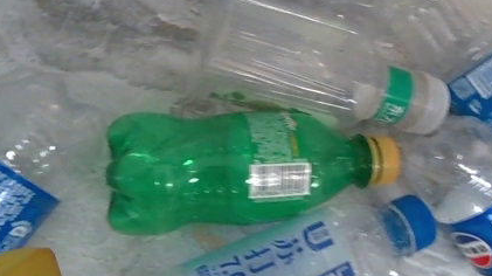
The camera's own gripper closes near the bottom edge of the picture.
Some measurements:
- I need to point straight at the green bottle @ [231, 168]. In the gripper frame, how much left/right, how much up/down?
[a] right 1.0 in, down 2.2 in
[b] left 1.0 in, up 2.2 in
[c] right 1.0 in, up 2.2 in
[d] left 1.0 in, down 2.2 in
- d
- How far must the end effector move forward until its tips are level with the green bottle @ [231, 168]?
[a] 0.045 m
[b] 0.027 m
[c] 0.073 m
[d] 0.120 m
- d
